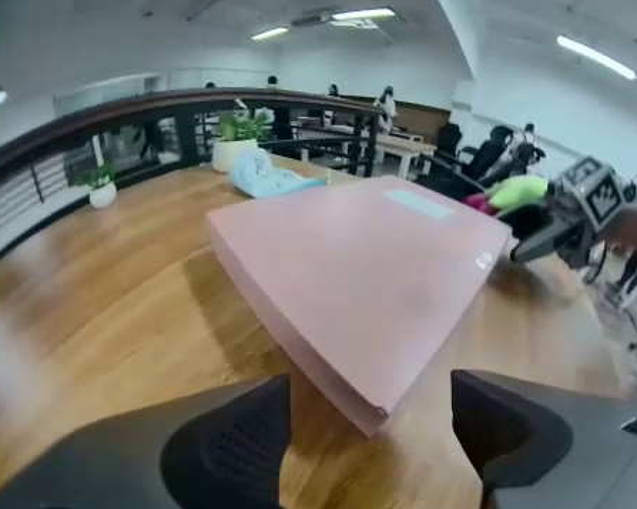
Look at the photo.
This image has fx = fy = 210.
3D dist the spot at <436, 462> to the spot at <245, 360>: 14.9 cm
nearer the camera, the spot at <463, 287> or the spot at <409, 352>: the spot at <409, 352>
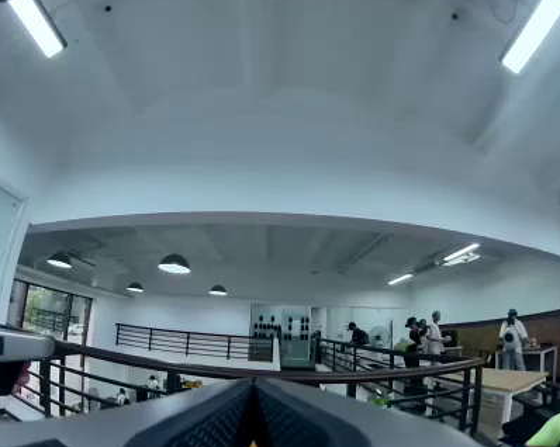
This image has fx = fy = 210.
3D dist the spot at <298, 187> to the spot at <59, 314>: 740.7 cm
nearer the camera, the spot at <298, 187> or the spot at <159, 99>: the spot at <298, 187>
